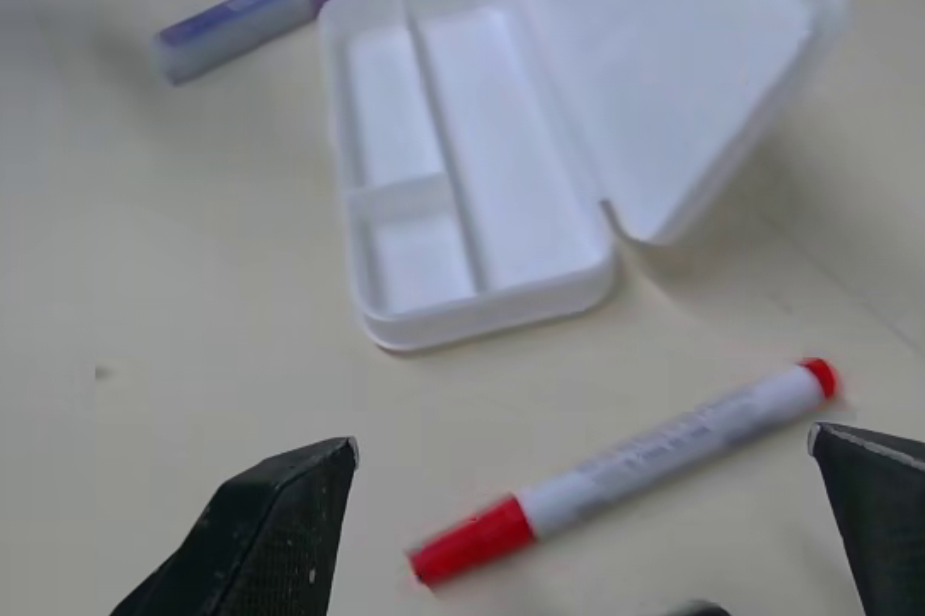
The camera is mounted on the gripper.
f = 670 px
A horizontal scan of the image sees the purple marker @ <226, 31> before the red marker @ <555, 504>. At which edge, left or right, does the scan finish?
Right.
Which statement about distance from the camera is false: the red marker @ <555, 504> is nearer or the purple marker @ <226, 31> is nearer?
The purple marker is nearer.
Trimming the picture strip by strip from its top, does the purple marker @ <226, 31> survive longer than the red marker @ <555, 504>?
No.
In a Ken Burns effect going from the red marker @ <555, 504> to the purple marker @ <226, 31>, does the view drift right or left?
Left.
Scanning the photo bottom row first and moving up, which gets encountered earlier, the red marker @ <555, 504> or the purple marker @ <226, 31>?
The red marker.
